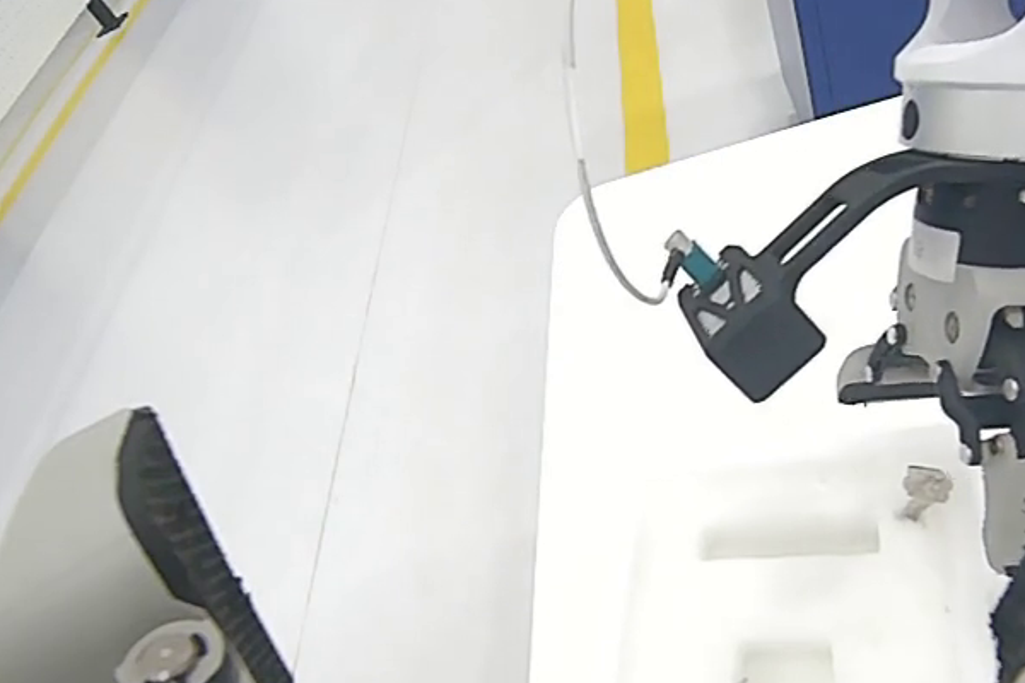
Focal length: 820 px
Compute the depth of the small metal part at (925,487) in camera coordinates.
around 428 millimeters
